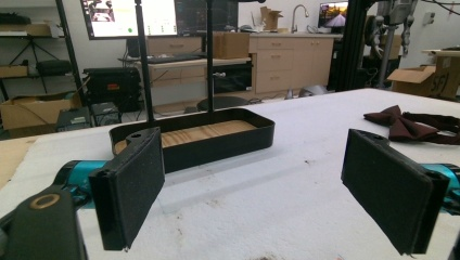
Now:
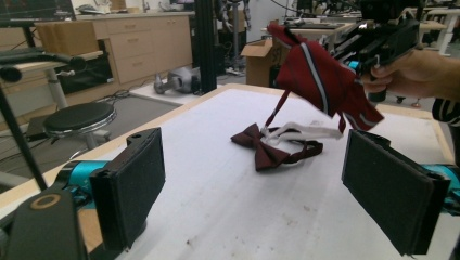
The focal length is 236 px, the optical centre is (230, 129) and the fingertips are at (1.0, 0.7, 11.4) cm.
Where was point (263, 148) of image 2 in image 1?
[402, 123]
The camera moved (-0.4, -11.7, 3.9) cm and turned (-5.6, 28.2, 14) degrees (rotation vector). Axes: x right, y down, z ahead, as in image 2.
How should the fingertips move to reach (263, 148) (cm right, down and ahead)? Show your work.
Match in image 1: (402, 123)
Lens distortion: small
With the camera's turn undone = (402, 123) rotated by (5.6, -28.2, -14) degrees = (257, 81)
Parallax in y = 81 − 148 = -67 px
Pixels from centre = 81 − 129 = -48 px
Depth = (focal length × move down − pixels from centre × move ahead) / parallax = (236 × (-11.7) − (-48) × 3.9) / (-67) = (-2761.2 − (-187.2)) / (-67) = -2574 / (-67) = 38.4 cm
Right of the camera = (x − centre x) × depth / focal length = (263 − 230) × 38.4 / 236 = 5.4 cm
Down from the camera = (y − centre y) × depth / focal length = (148 − 129) × 38.4 / 236 = 3.1 cm
Offset = (right, down, depth) − fingertips = (5.4, 3.1, 38.4) − (1.0, 0.7, 11.4) = (4.4, 2.4, 27.0) cm
Would closing now pinch that exact spot? no
